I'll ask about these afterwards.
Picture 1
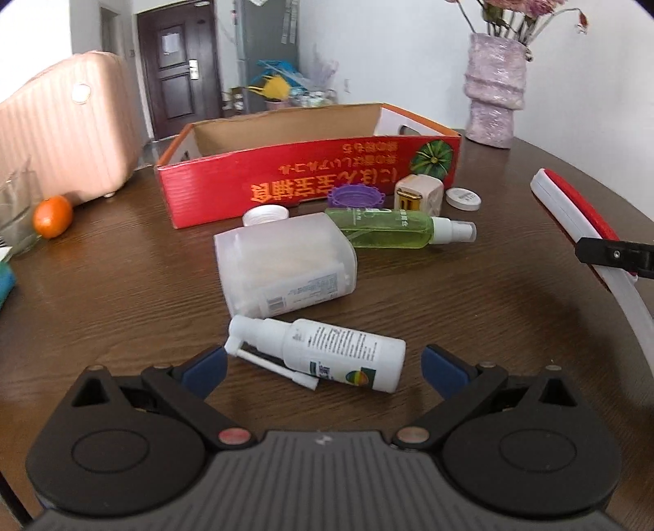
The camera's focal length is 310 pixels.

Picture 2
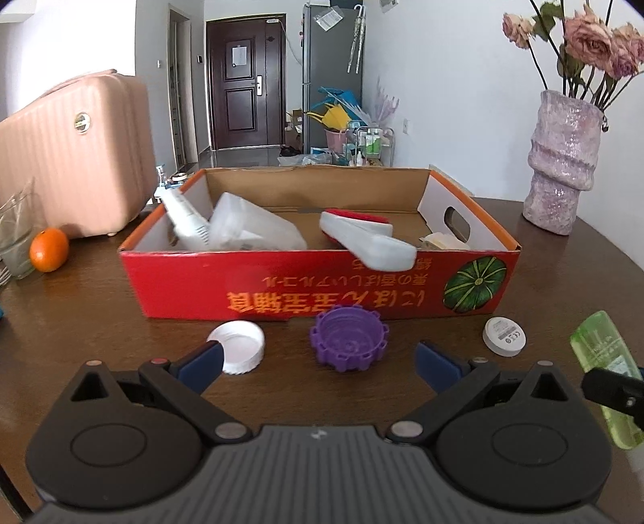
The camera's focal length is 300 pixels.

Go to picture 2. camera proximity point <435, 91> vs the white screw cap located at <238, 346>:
The white screw cap located at <238, 346>
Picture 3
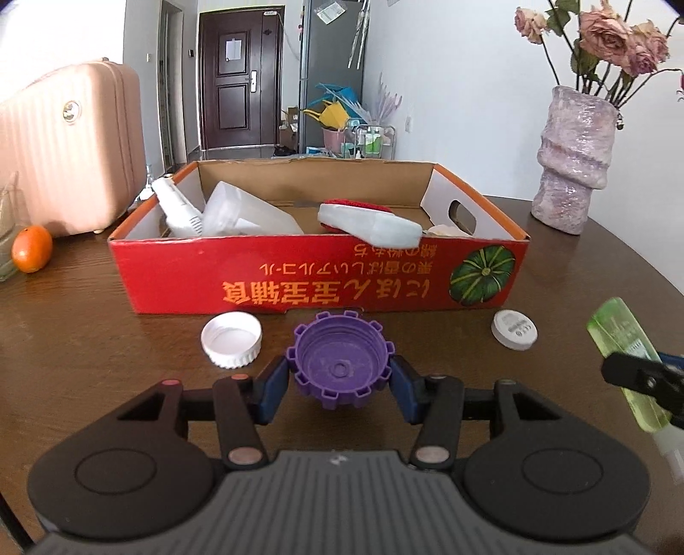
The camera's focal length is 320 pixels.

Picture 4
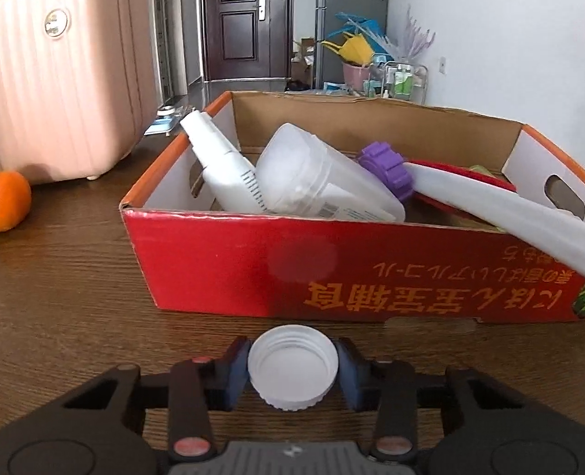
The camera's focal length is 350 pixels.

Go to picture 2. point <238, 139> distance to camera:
423 cm
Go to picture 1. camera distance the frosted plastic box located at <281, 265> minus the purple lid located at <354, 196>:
-11 cm
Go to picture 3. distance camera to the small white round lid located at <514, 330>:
23 cm
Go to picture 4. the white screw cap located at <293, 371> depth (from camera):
14 cm
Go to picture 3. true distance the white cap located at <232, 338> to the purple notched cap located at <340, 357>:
9 cm
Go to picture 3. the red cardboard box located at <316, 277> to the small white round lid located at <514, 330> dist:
16 cm
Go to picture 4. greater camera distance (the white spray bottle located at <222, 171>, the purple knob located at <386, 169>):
The purple knob
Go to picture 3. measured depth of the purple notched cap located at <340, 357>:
16 cm
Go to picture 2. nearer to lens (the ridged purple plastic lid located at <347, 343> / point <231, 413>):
Point <231, 413>
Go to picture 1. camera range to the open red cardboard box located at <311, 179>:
29 cm
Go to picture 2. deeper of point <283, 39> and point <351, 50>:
Point <283, 39>
